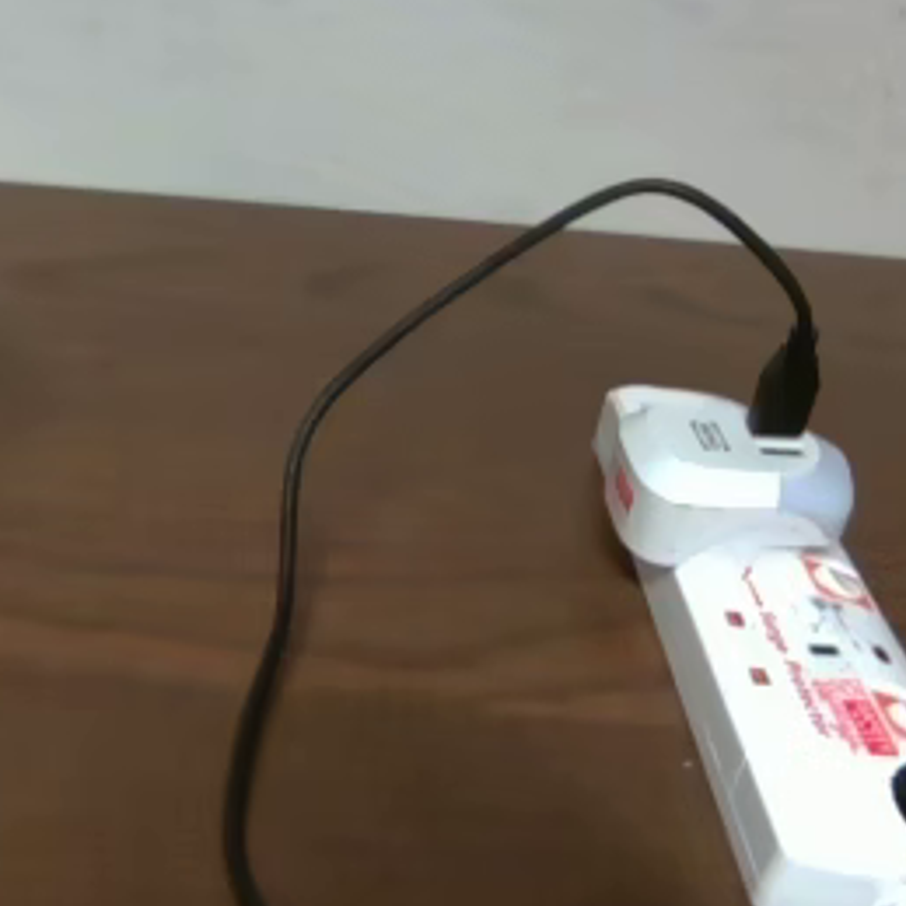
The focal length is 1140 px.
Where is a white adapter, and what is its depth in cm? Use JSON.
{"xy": [809, 704], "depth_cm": 29.5}
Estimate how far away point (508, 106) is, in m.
0.572
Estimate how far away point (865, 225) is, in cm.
59.9
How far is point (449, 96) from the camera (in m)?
0.571
